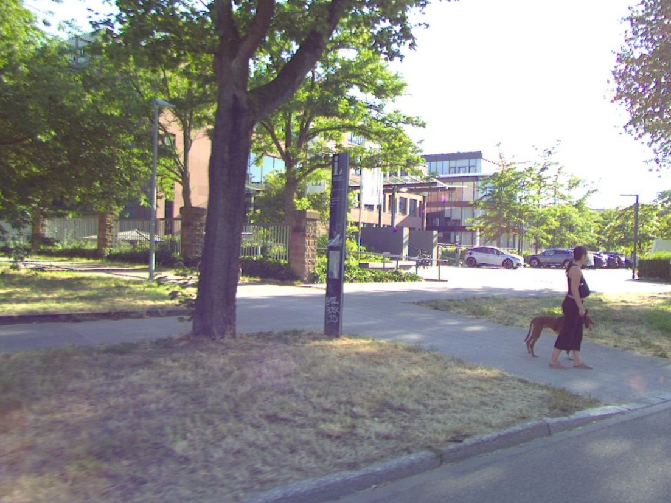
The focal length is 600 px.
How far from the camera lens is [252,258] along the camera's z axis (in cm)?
2061

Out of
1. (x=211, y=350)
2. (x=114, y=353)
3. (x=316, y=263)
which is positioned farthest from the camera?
(x=316, y=263)

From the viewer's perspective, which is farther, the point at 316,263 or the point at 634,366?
the point at 316,263

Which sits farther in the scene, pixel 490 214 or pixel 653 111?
pixel 490 214

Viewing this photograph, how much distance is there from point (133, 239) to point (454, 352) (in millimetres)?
25538

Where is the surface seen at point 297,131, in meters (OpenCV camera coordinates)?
(-1.37, -4.09, 21.44)

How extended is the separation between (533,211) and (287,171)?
128ft

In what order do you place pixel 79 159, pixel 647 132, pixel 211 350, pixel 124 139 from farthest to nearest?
pixel 647 132, pixel 124 139, pixel 79 159, pixel 211 350

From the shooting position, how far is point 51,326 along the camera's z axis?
30.3 ft

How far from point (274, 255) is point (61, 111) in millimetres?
10714

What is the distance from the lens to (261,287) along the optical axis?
52.4ft

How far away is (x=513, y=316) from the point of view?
40.8 ft

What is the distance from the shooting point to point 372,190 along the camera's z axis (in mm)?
29549

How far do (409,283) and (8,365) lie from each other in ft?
47.8

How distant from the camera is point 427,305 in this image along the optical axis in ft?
44.0

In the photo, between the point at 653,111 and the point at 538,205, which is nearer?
the point at 653,111

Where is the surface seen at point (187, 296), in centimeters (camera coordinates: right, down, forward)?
(-204, 60, 834)

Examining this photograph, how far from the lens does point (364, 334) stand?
9.55m

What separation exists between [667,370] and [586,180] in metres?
71.2

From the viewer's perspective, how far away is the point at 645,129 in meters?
27.3

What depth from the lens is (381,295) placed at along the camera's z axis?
15036 mm

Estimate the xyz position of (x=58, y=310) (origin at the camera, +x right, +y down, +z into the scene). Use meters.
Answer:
(-4.55, 0.93, 9.93)

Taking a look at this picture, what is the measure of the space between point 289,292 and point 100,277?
16.8 feet
